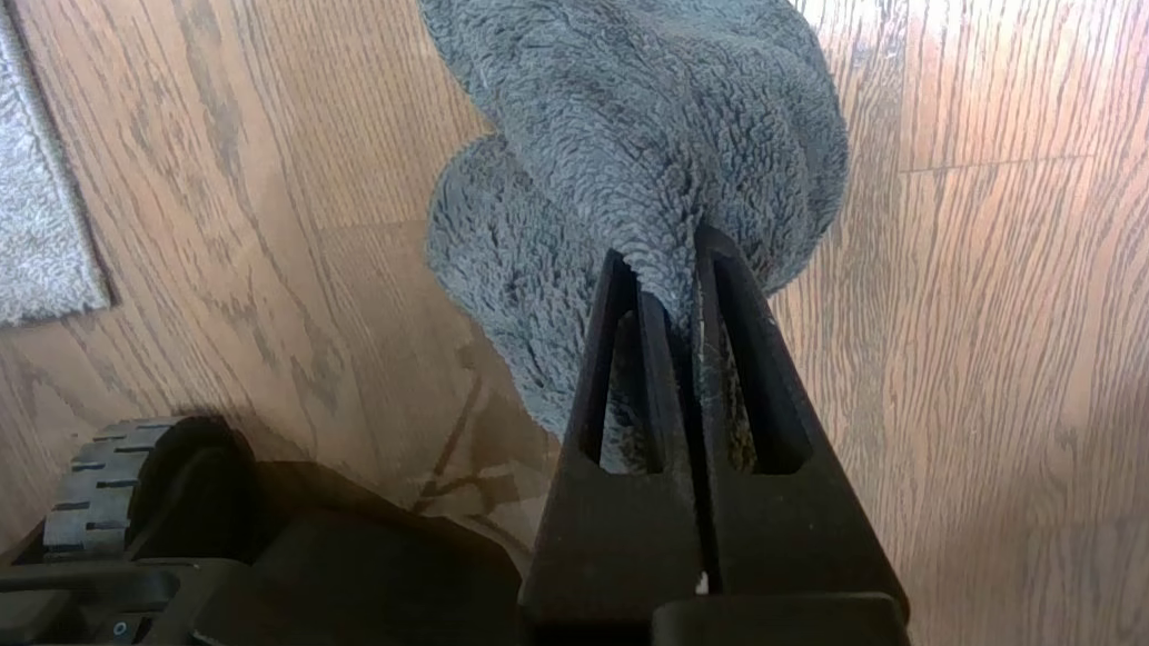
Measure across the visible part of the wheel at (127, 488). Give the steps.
Real span ≈ 12.5 cm
Opposite edges: (59, 491), (252, 484)
Span in the image = √((252 − 59)² + (491 − 484)²) = 193 px
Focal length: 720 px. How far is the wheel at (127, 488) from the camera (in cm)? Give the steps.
Distance = focal length × real span ÷ span in the image = 720 × 12.5 ÷ 193 = 46.6 cm
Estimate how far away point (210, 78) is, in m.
0.436
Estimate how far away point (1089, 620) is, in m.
0.622
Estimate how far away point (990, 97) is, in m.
0.445
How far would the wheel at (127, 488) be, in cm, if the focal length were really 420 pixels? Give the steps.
Distance = focal length × real span ÷ span in the image = 420 × 12.5 ÷ 193 = 27.2 cm
